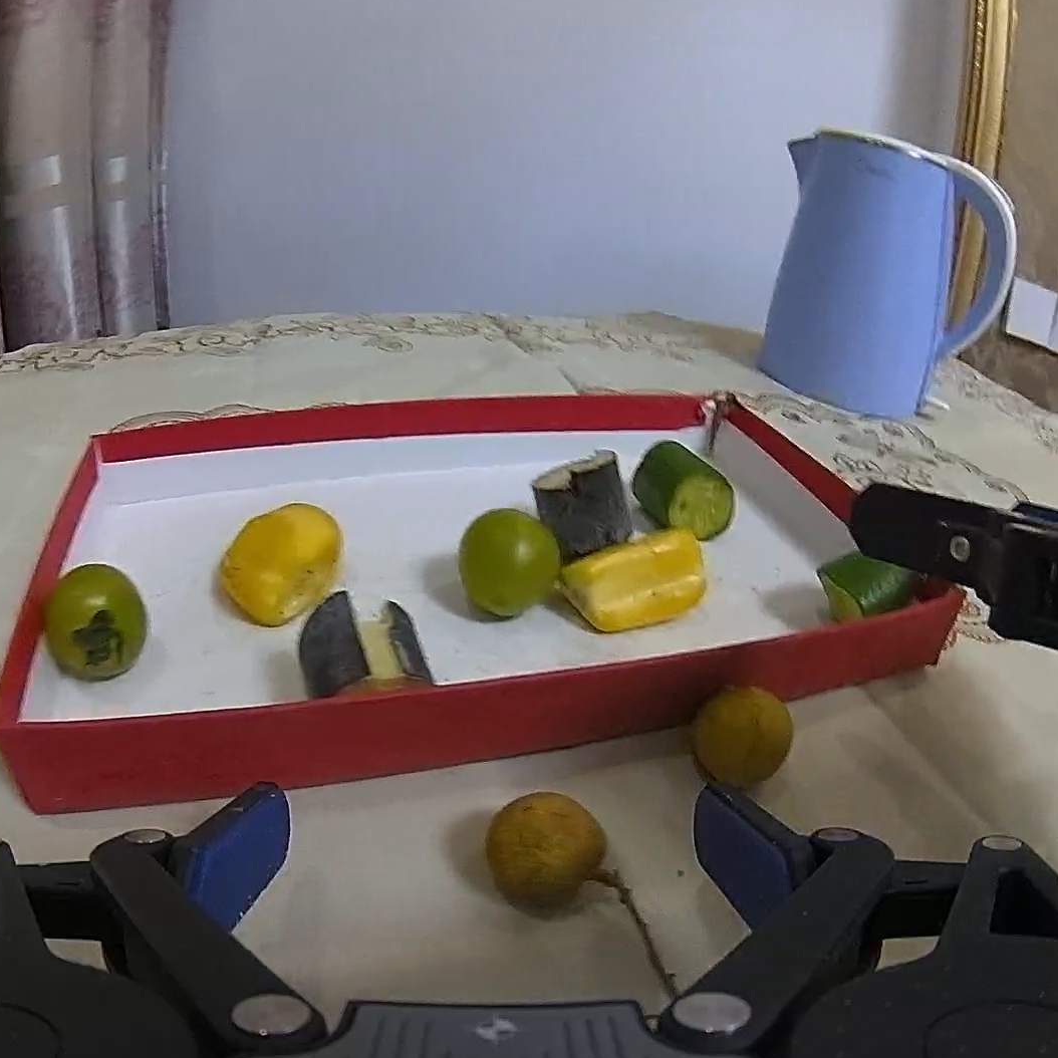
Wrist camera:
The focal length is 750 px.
will need to grip the round brownish-yellow fruit at (547, 845), how wide is it
(in centimetres) Return JSON.
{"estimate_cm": 2.7}

Need the closer of the kettle and the round brownish-yellow fruit at (547, 845) to the camera. Return JSON.
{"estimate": "round brownish-yellow fruit"}

